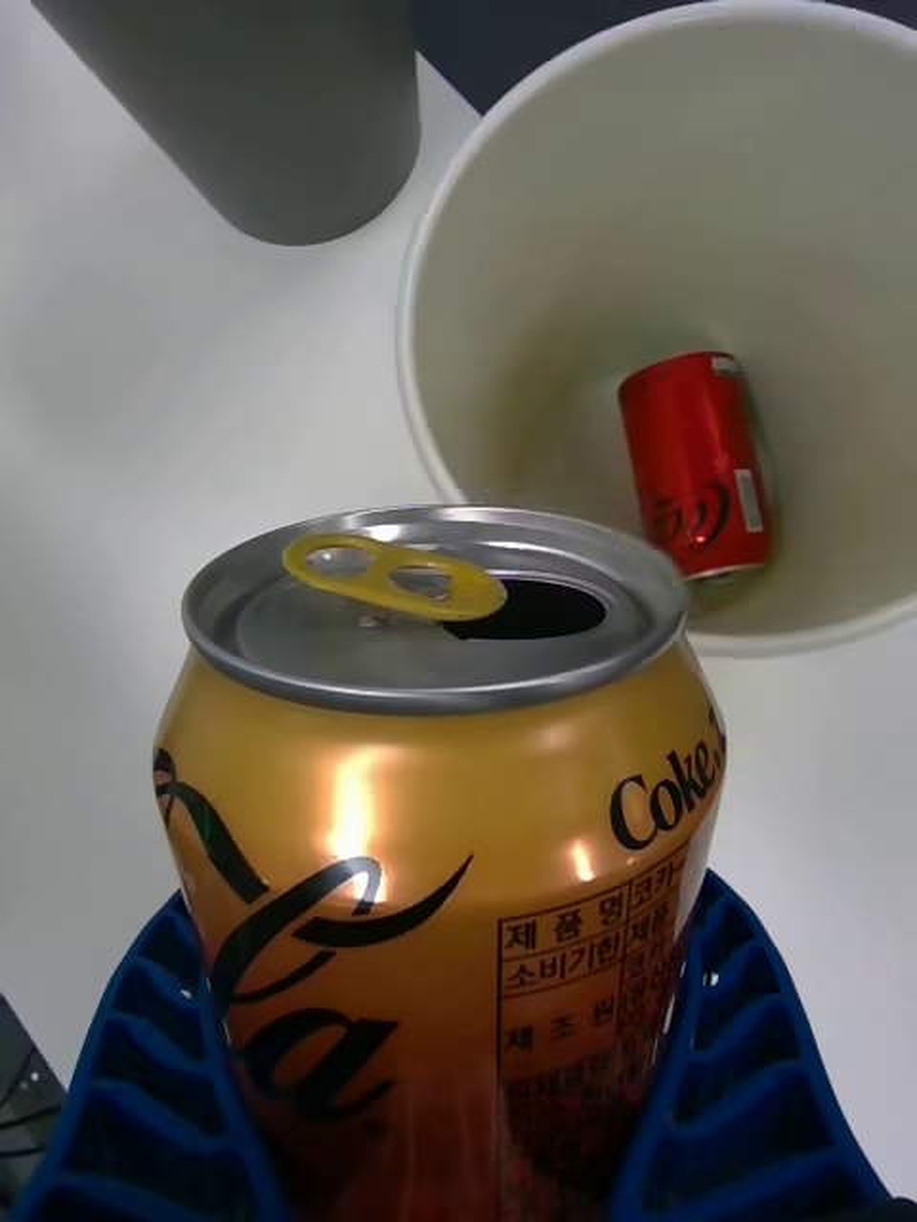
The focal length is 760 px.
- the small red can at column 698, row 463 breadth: 6.3 centimetres
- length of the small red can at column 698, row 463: 11.6 centimetres
